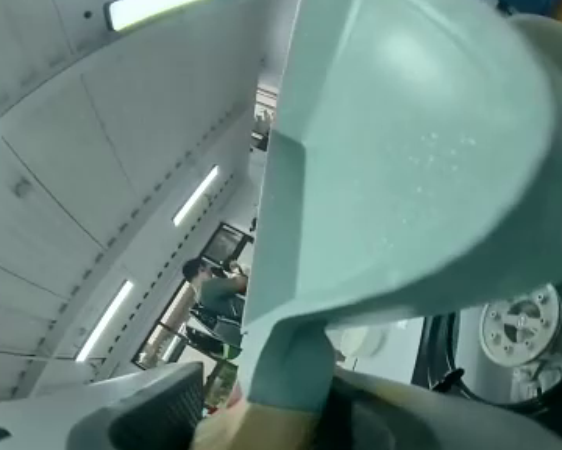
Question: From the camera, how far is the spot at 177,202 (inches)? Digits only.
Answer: 121.9

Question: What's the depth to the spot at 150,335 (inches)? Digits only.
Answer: 135.0

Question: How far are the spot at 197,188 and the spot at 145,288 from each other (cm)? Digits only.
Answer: 194.9

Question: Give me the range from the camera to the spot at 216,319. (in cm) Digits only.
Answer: 139.4

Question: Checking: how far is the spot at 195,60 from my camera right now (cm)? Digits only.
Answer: 232.4

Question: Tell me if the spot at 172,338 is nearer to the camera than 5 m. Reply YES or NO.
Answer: YES

